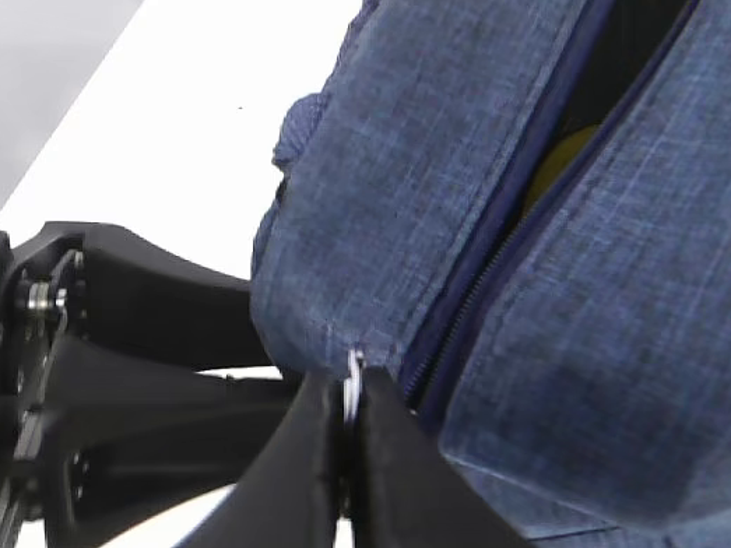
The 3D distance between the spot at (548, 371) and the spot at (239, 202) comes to 16.5 inches.
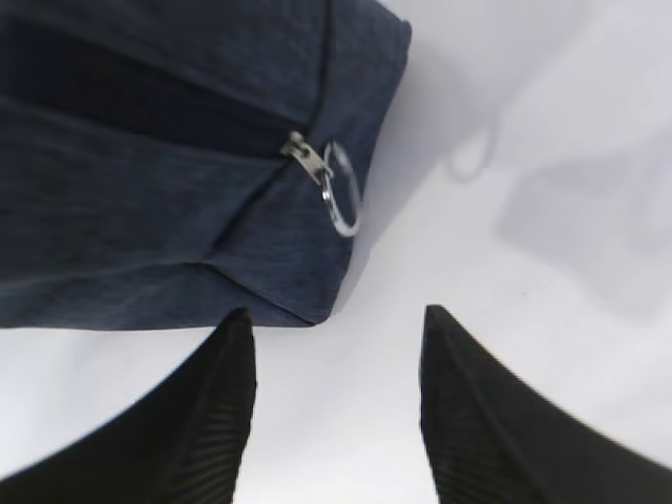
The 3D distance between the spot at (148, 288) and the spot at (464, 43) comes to 6.6 inches.
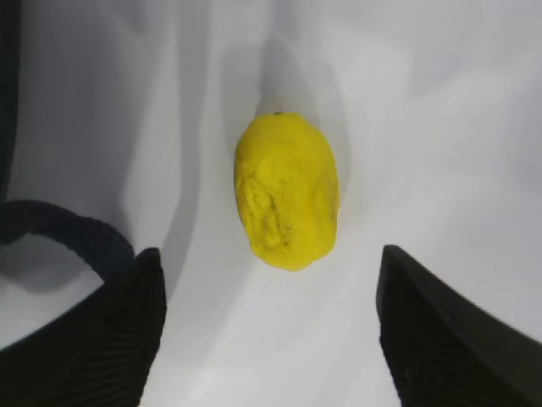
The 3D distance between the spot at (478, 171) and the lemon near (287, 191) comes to 4.0 inches.
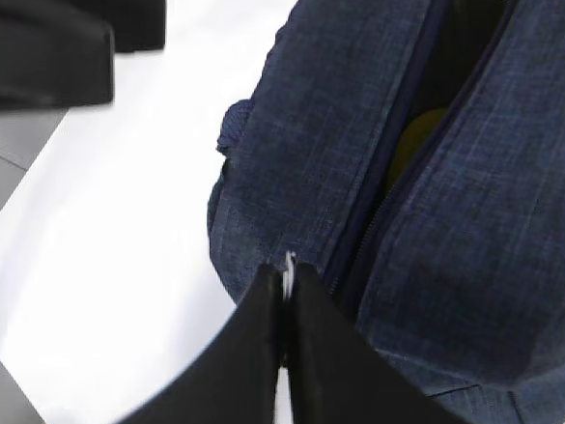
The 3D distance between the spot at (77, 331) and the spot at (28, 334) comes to 3.2 inches.
